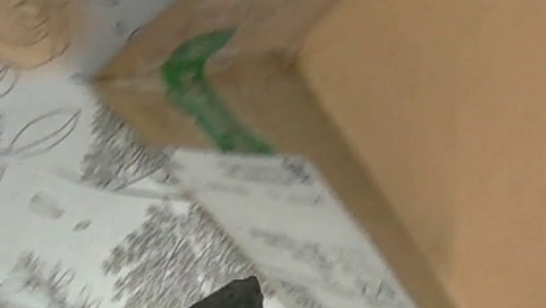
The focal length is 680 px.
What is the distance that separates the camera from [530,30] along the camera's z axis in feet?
0.588

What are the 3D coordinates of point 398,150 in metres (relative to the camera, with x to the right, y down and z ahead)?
(0.028, -0.001, 0.151)

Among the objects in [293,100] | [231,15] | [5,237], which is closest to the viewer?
[293,100]

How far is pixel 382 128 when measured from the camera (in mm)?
149

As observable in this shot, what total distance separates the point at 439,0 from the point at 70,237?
12.3 cm

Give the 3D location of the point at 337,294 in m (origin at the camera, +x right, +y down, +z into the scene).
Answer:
(0.020, 0.044, 0.210)

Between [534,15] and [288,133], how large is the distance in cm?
7.9

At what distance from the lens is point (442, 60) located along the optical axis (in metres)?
0.159

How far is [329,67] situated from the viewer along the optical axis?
139mm

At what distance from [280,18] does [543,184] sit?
92mm

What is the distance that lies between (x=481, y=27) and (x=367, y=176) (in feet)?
0.171

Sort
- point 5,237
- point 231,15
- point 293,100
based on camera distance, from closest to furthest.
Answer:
1. point 293,100
2. point 231,15
3. point 5,237

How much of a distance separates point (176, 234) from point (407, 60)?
0.108 m

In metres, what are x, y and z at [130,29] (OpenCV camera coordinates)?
(-0.040, -0.036, 0.218)

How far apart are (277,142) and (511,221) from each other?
6.9 cm

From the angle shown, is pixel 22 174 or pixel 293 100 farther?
pixel 22 174

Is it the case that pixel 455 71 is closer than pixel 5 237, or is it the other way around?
pixel 455 71

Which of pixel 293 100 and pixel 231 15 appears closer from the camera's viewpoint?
pixel 293 100

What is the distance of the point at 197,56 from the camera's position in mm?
163

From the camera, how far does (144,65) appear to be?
7.28 inches

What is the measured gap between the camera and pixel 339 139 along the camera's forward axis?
144mm

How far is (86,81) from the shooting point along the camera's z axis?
0.210 metres

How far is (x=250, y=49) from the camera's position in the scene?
0.475 feet
